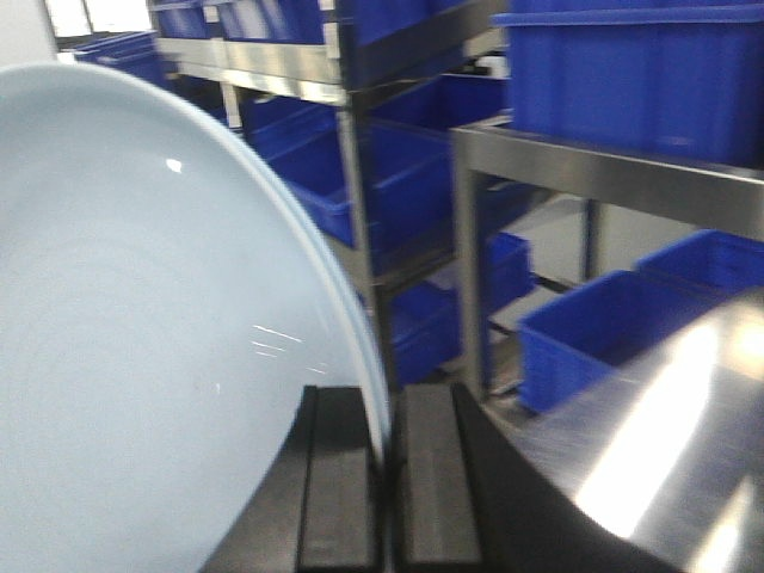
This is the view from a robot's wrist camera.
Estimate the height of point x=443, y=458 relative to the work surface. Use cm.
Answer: Its height is 19.0 cm.
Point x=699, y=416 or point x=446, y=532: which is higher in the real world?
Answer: Point x=446, y=532 is higher.
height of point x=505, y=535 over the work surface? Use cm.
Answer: Its height is 19.5 cm.
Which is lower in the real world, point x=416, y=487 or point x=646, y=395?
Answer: Point x=646, y=395 is lower.
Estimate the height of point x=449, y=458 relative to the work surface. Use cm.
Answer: It's 19.0 cm up.
